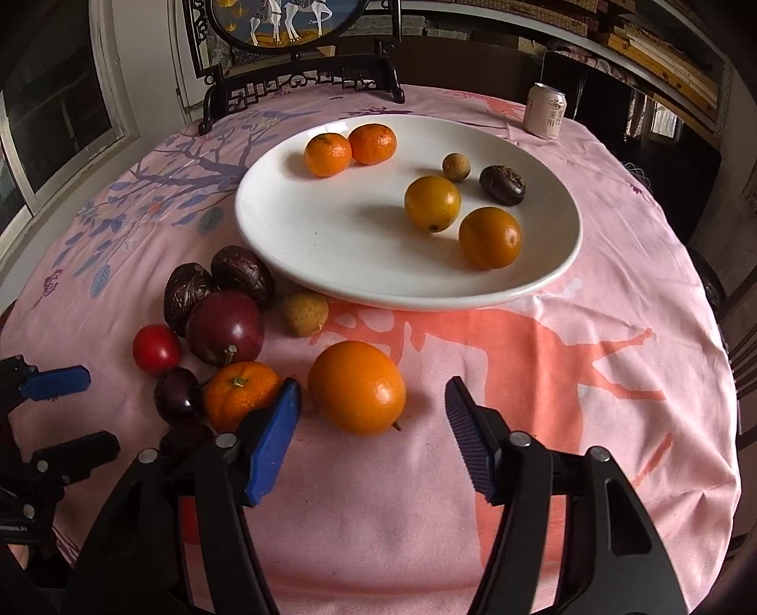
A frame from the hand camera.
Question: With a depth crop keeping only points farther than some threshold, which of the tomato at column 156, row 349 or the drink can at column 544, row 111 could be kept while the other is removed?
Answer: the drink can

Question: If I put my fingers on the right side of the longan at column 304, row 312, from the camera's view, are they between the longan at column 304, row 312 and the drink can at column 544, row 111?
Answer: yes

Question: After a 180-degree roll of the camera about its lens axis, is the tomato at column 156, row 349 pictured to the right or left of the drink can at column 544, row 111?
Answer: right

Question: Is it false that the longan at column 304, row 312 is closer to the camera than the drink can at column 544, row 111?
Answer: no

